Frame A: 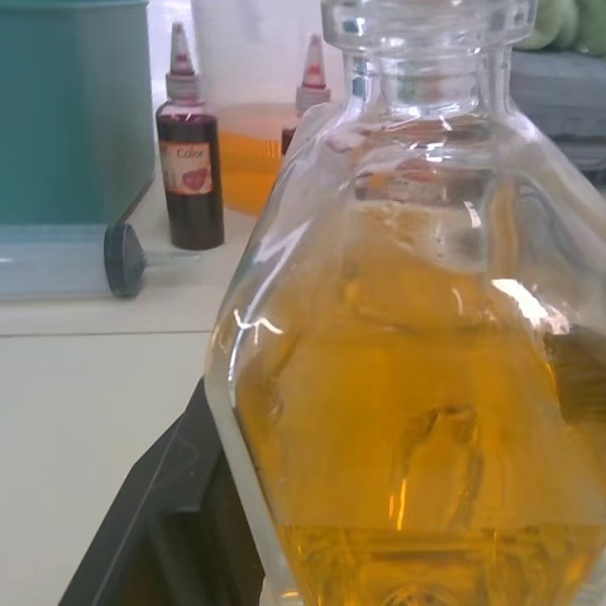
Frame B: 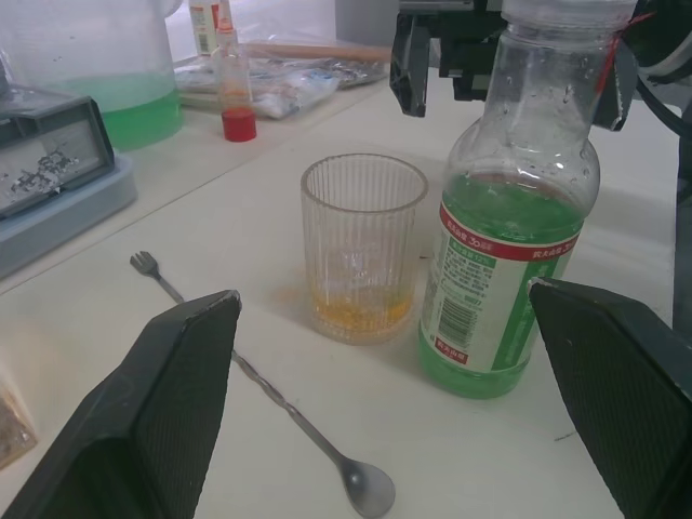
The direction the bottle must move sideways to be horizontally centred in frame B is left.
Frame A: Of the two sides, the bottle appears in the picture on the left.
